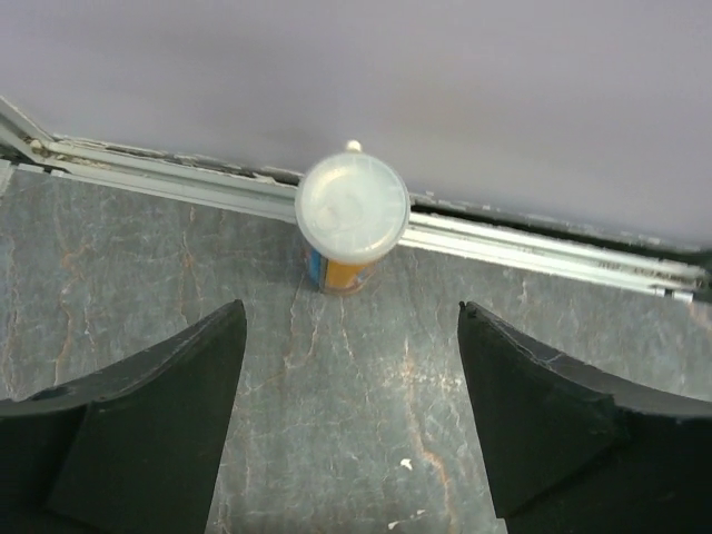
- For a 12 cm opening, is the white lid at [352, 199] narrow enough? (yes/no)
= Yes
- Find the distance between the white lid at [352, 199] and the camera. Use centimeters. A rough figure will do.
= 25
